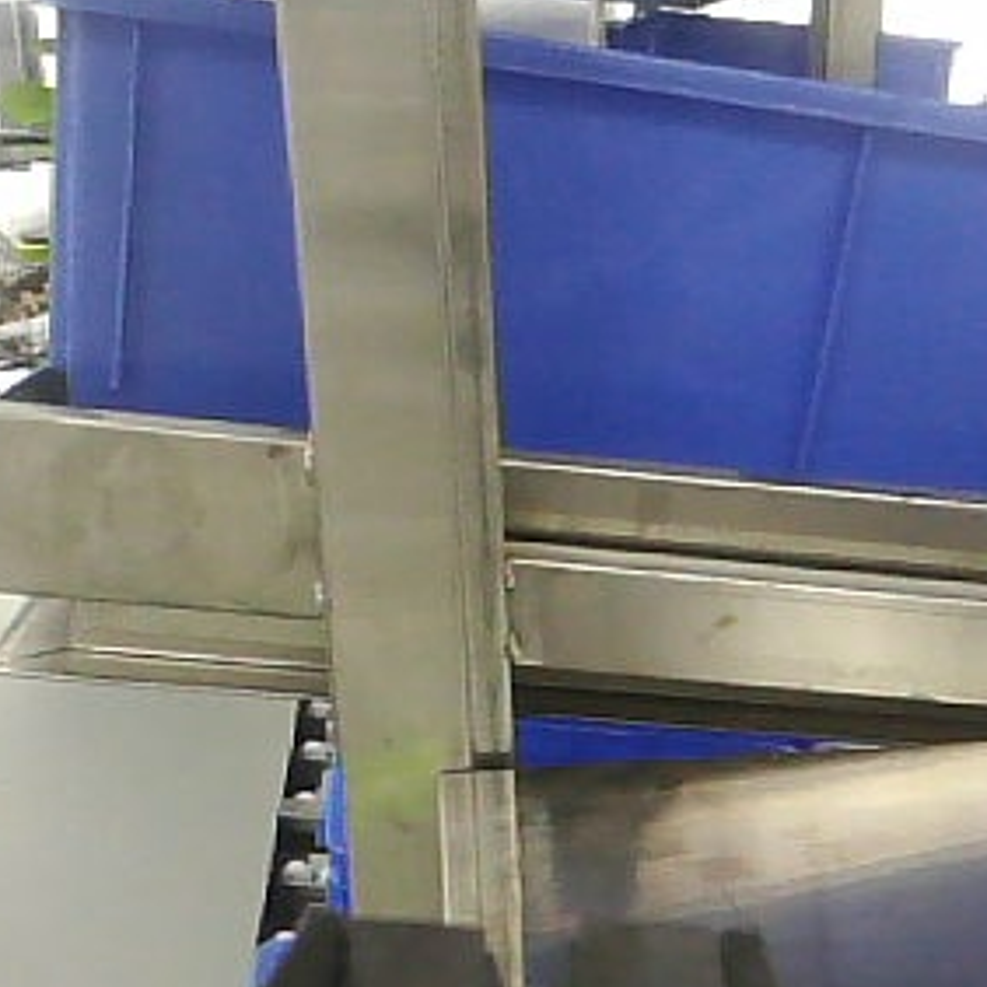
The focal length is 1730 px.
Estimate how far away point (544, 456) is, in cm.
63.4
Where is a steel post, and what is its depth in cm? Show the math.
Location: (393, 425)
Edges: (312, 408), (494, 398)
Size in pixels = sqrt((494 - 312)^2 + (408 - 398)^2) = 182 px
Real size ≈ 6.0 cm
Distance from the camera = focal length * real size / size in pixels = 1730 * 6.0 / 182 = 57.0 cm
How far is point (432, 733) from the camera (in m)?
0.606
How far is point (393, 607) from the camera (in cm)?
59.6
